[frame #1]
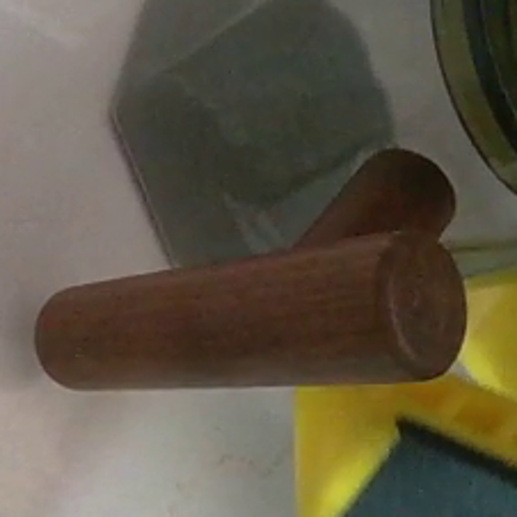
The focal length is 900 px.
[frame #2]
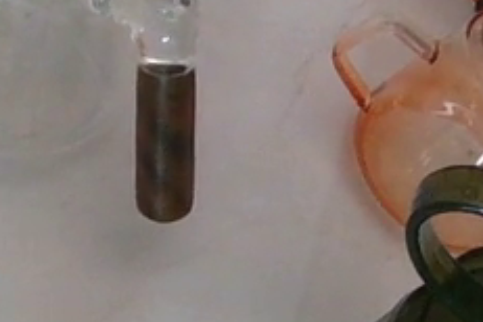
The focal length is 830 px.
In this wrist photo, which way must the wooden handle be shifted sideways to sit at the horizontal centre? Right
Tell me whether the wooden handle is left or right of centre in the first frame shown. Right
